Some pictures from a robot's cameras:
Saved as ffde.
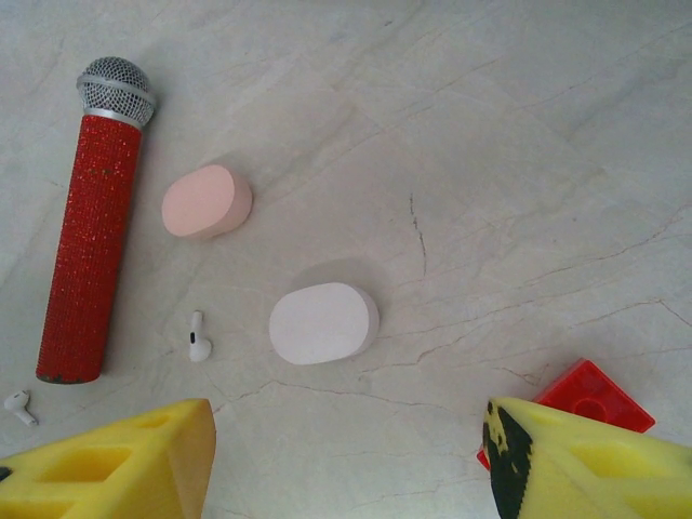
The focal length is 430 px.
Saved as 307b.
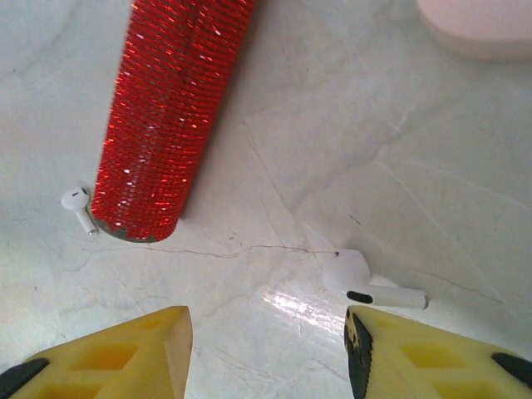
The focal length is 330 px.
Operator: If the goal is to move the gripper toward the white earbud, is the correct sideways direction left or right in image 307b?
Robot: Right
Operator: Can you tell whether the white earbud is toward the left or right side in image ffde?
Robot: Left
